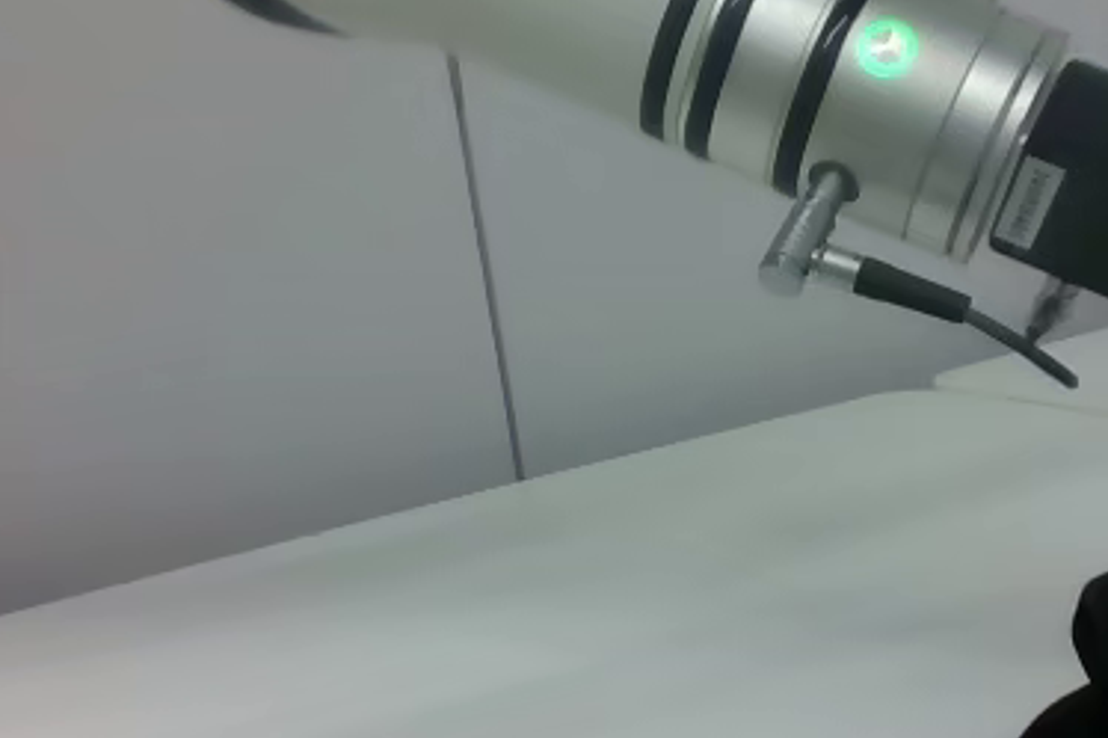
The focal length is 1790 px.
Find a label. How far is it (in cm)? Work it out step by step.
Position in the image: (1035, 188)
Edges: (1012, 243), (1046, 164)
Size in pixels = sqrt((1046 - 1012)**2 + (243 - 164)**2) = 86 px
Real size ~ 2.1 cm
Depth = focal length * real size / size in pixels = 1790 * 2.1 / 86 = 43.7 cm
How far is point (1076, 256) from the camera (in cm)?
43.9
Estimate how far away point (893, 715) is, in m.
0.495
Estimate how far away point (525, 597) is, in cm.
66.5
